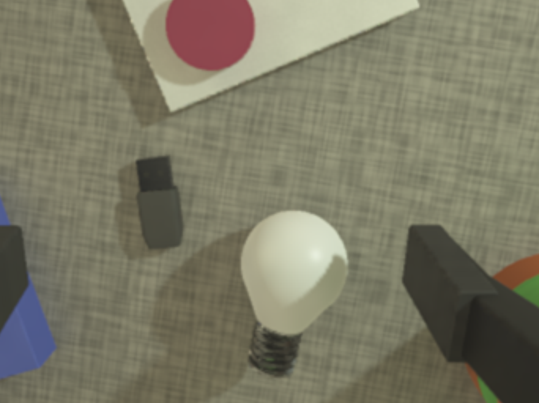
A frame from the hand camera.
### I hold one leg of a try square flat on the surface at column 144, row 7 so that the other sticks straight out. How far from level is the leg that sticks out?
90 degrees.

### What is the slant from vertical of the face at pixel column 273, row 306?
55 degrees.

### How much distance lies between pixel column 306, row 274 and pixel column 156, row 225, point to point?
59 mm.

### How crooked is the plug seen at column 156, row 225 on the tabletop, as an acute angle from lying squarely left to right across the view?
84 degrees.

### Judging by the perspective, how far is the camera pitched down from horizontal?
77 degrees.

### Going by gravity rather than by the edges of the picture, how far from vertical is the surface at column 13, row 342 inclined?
90 degrees.

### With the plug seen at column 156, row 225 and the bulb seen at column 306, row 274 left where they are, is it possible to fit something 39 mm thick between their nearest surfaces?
No.

